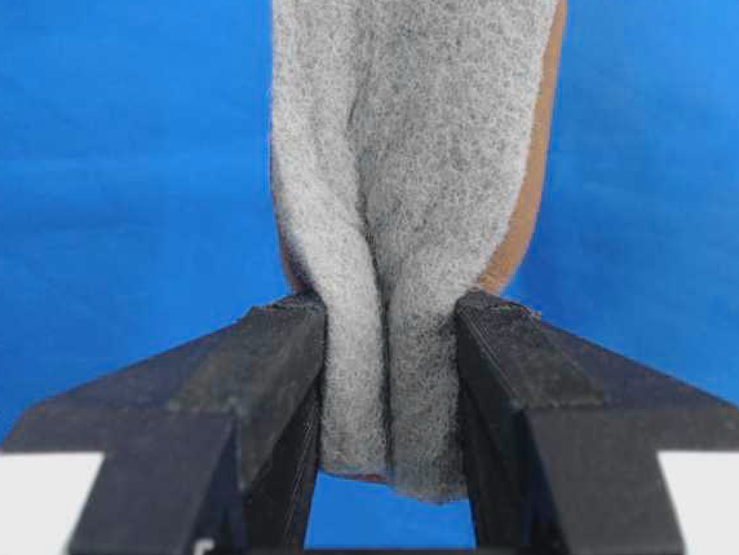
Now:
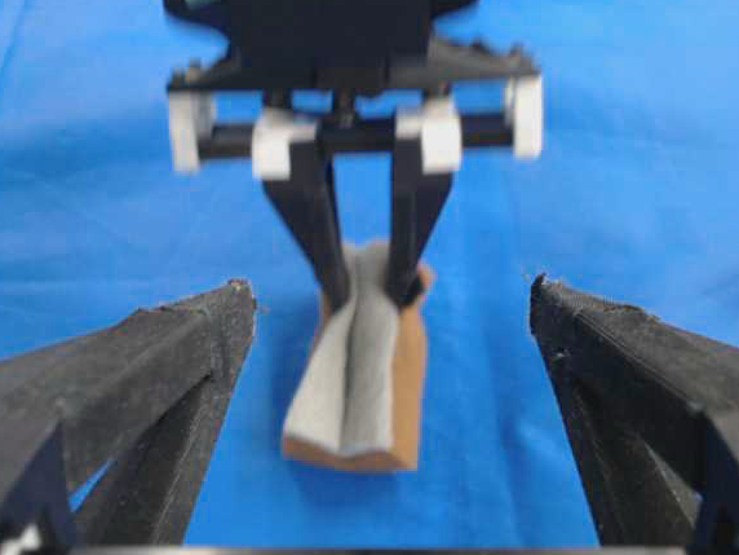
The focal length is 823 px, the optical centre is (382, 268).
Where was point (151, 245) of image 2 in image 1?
[83, 110]
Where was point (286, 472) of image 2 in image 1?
hidden
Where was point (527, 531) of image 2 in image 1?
hidden
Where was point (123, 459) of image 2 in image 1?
on the gripper
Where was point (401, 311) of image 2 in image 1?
moved
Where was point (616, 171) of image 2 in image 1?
[711, 4]
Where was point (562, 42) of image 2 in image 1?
out of view
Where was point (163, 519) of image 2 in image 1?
on the gripper
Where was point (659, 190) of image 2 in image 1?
out of view
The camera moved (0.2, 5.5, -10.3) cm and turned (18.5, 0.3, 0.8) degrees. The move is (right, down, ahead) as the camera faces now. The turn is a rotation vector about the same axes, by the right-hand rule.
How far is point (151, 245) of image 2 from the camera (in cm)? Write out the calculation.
Match in image 1: (83, 110)
Lens distortion: small
Corrected for the turn = (83, 110) rotated by (-18.5, -0.3, -0.8) degrees = (80, 382)
Parallax in y = 382 - 245 = 137 px
Pixels from centre = 382 - 268 = 114 px
Depth = (focal length * move down - pixels from centre * move ahead) / parallax = (823 * 5.5 - 114 * (-10.3)) / 137 = (4526.5 - (-1174.2)) / 137 = 5700.7 / 137 = 41.6 cm
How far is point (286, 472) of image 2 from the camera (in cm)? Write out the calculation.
Match in image 1: hidden, so can't triangulate
Depth by eye ≈ 35.4 cm
